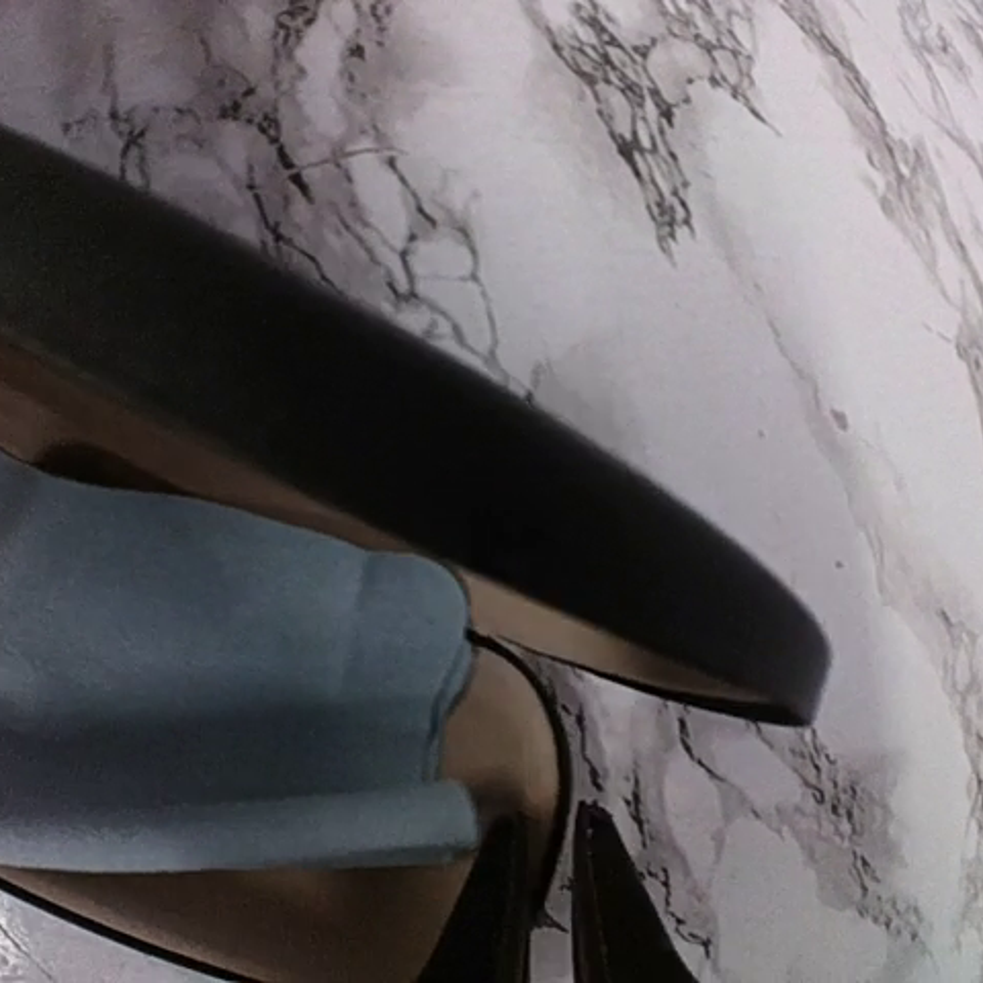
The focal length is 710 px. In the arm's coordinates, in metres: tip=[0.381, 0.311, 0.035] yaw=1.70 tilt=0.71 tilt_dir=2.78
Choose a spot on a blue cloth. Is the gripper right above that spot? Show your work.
Blue cloth: pixel (158, 680)
Where the gripper would land: (543, 838)
Error right in the image ≈ -0.054 m
Error up in the image ≈ 0.025 m
Image right, in the arm's axes = (cos(yaw), sin(yaw)) = (cos(1.70), sin(1.70)) = (-0.129, 0.992)
Image up, in the arm's axes = (-sin(yaw), cos(yaw)) = (-0.992, -0.129)
Move = error right * image right + error up * image up = -0.054 * (-0.129, 0.992) + 0.025 * (-0.992, -0.129) = (-0.018, -0.057) m
Goal = tip + move = (0.381, 0.311) + (-0.018, -0.057) = (0.363, 0.254) m
Distance to move = sqrt((-0.018)^2 + (-0.057)^2) = 0.060 m
Lined up (within 0.02 m)? 0.060 >= 0.02, so no
